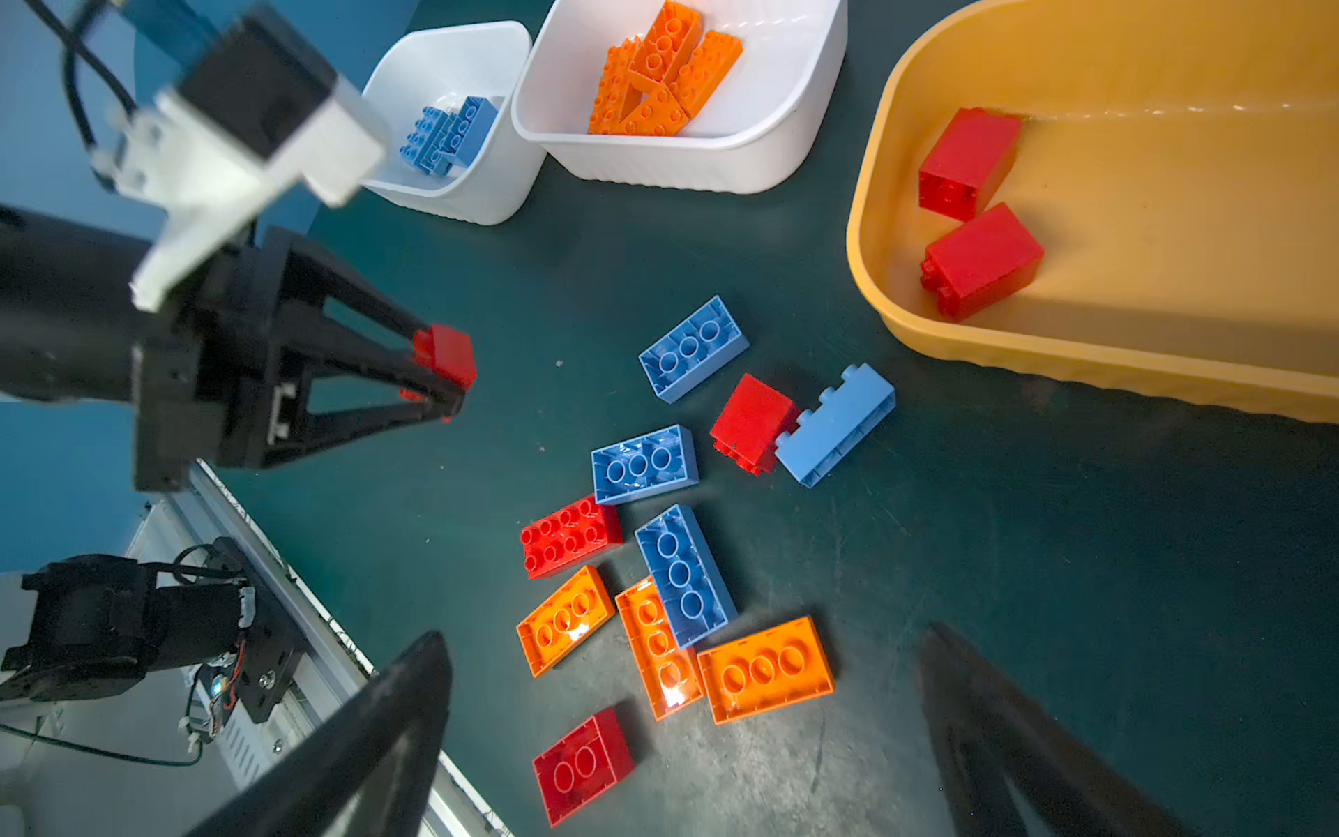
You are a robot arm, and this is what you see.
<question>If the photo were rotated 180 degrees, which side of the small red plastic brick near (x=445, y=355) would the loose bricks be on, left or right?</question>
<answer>Left.</answer>
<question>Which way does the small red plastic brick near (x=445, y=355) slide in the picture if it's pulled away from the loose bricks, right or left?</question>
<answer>Left.</answer>
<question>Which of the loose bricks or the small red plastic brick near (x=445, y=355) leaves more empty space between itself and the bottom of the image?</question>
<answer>The small red plastic brick.</answer>
